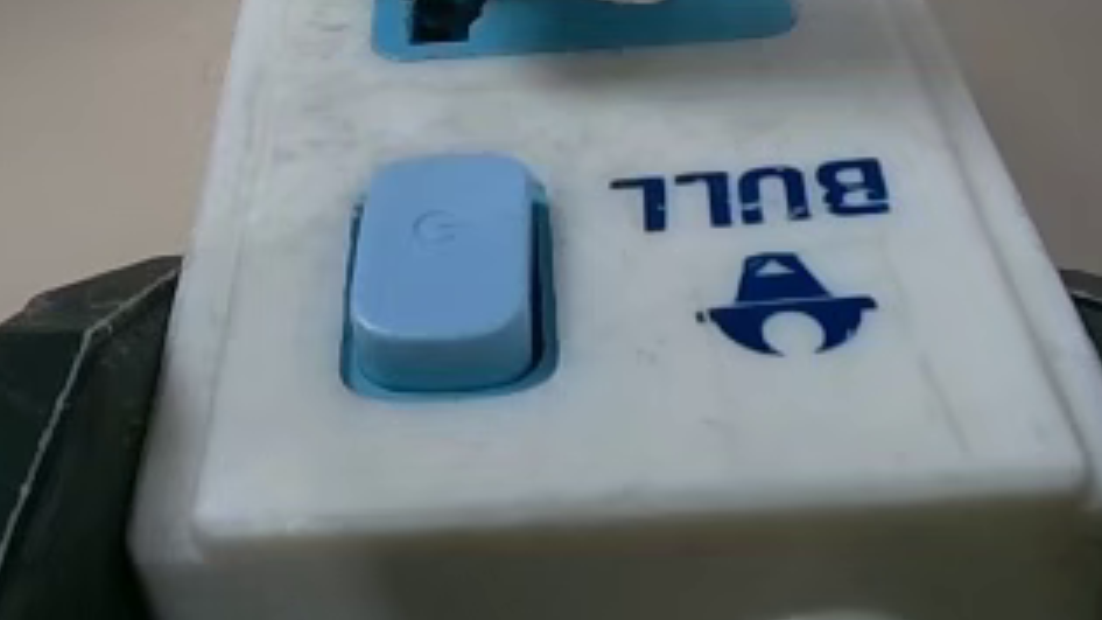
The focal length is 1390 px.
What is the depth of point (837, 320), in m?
0.080
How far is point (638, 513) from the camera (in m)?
0.073
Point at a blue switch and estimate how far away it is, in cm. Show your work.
Position in the image: (446, 274)
Opposite edges: (351, 274), (540, 274)
Size in the image = 540 − 351 = 189 px
Physical size ≈ 1.1 cm
Distance = focal length × physical size / size in the image = 1390 × 1.1 / 189 = 8.1 cm
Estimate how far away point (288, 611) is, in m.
0.074
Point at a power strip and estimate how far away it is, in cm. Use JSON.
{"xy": [809, 450], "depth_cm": 7.3}
